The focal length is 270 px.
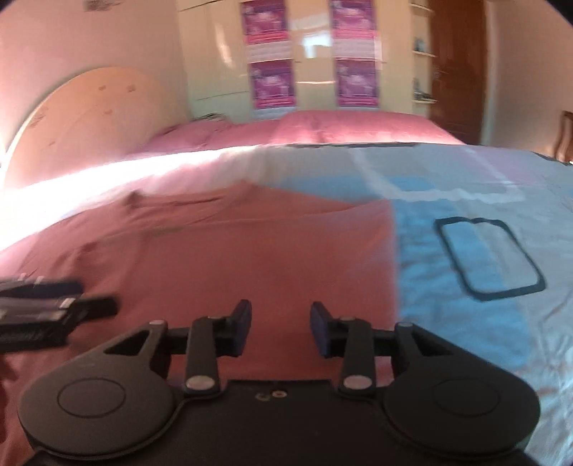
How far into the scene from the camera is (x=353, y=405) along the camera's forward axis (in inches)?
1.99

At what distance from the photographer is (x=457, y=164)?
384mm

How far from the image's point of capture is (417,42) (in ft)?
5.576

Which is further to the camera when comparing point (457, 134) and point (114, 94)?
point (457, 134)

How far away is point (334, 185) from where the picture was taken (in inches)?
13.71

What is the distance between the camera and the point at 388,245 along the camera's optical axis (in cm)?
23.6

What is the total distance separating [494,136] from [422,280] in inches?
133.71

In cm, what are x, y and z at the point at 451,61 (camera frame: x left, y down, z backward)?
(-169.9, -192.5, -187.6)

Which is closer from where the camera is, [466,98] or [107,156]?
[107,156]

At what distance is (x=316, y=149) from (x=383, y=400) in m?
0.449

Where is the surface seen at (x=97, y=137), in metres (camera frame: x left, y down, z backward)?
(1.026, -0.594, -1.080)

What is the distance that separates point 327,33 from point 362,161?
2.110 meters

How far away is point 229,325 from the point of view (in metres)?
0.095

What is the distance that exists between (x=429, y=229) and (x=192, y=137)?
167.3 cm

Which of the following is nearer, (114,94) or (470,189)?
(470,189)

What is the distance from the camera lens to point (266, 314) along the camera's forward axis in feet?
0.651

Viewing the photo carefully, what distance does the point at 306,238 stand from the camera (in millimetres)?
257

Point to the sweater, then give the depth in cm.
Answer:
(233, 258), 24.5 cm
